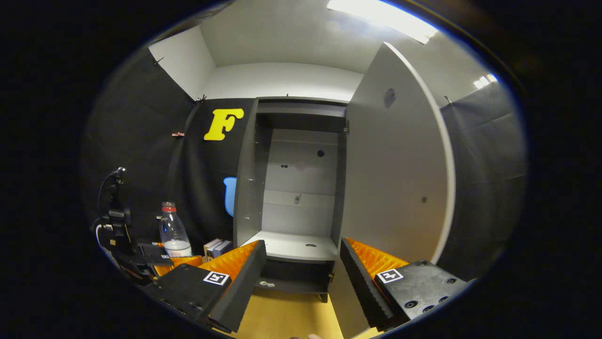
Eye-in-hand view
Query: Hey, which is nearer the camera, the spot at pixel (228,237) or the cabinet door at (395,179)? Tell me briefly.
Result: The cabinet door at (395,179), by the look of it.
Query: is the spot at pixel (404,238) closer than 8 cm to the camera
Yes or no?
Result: no
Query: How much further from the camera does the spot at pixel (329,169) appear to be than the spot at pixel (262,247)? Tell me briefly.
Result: 59.1 cm behind.
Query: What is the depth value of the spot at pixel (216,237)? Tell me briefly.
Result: Roughly 79.6 cm.
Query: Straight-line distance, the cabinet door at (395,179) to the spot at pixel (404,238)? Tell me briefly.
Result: Roughly 10.3 cm in a straight line.
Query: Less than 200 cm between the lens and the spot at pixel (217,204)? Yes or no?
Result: yes
